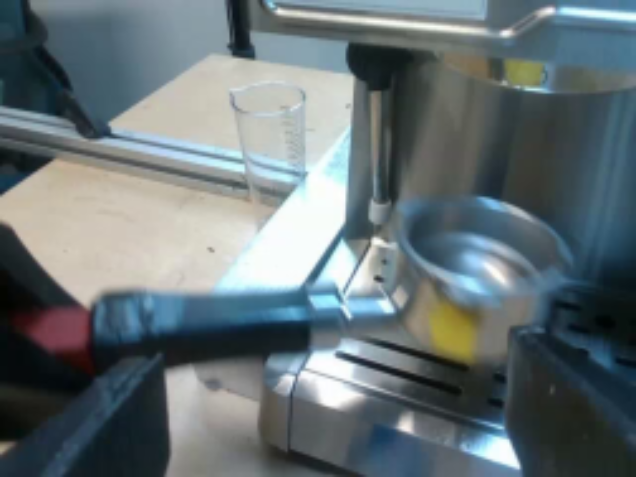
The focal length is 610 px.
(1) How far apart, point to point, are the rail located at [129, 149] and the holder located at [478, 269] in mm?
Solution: 411 millimeters or so.
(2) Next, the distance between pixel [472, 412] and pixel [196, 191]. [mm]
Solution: roughly 343 millimeters
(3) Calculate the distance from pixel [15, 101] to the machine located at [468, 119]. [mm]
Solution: Somewhere around 1076 millimeters.
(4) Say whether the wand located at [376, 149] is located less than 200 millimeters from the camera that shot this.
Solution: No
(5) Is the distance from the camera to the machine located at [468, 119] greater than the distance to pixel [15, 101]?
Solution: No
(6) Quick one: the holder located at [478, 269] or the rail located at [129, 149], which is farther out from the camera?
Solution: The rail is deeper.
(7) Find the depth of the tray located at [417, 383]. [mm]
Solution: 303 millimeters, roughly.
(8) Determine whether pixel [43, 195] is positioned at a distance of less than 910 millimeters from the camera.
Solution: Yes
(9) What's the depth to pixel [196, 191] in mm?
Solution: Its depth is about 545 millimeters.
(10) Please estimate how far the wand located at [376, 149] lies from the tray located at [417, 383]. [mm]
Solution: ~130 millimeters
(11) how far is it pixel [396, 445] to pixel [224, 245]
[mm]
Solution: I'd say 244 millimeters.
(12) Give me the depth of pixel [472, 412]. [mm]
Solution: Maybe 288 millimeters.
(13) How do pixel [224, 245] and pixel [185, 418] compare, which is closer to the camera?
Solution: It looks like pixel [185, 418] is nearer.
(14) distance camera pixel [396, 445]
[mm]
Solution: 291 millimeters.
